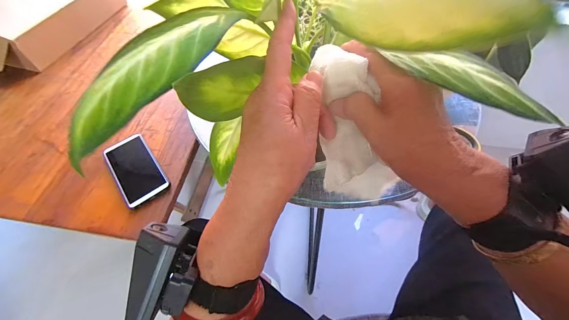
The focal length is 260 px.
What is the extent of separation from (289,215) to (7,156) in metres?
0.723

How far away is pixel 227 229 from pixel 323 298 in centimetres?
75.4

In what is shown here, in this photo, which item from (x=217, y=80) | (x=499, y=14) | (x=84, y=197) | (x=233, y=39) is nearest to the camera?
(x=499, y=14)

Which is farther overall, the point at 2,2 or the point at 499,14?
the point at 2,2

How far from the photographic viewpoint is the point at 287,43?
0.625 ft

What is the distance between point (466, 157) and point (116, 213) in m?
0.495

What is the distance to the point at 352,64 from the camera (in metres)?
0.209

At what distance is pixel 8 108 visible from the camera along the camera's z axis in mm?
573

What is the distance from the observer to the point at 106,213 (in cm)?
43.7

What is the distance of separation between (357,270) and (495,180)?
0.721 meters

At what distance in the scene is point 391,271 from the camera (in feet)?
2.574

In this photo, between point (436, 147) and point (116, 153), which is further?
point (116, 153)

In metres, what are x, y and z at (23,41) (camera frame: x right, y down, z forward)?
(-0.596, -0.271, 0.591)

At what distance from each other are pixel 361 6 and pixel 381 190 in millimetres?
194

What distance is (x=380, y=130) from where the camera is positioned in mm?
199

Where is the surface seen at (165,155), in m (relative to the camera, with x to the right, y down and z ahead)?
(-0.231, -0.008, 0.504)

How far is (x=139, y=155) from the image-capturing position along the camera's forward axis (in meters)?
0.503

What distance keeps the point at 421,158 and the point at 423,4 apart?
0.104 metres

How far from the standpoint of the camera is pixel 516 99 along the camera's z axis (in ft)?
0.578

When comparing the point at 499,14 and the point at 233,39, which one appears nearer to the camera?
the point at 499,14

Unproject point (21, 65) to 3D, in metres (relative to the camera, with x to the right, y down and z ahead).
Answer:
(-0.619, -0.221, 0.610)

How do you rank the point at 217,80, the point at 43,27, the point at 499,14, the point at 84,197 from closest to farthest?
1. the point at 499,14
2. the point at 217,80
3. the point at 84,197
4. the point at 43,27

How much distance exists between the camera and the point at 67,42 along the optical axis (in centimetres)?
69.7
